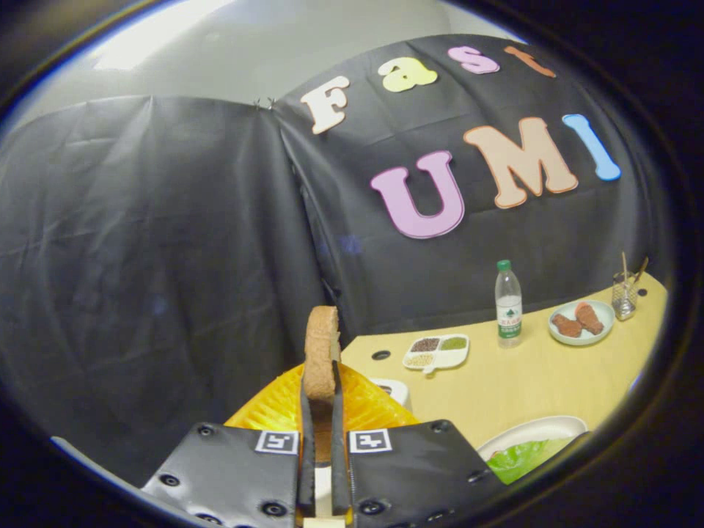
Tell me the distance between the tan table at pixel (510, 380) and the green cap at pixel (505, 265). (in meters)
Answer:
Approximately 0.276 meters.
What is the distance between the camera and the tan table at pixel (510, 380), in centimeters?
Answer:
Approximately 34.2 centimeters.
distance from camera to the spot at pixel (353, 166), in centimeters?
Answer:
Approximately 89.8 centimeters.
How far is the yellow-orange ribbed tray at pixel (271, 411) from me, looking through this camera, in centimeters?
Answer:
Approximately 7.5 centimeters.
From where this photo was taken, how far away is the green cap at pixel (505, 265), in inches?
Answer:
Approximately 17.6 inches.
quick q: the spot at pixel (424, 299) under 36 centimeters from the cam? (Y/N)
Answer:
N.
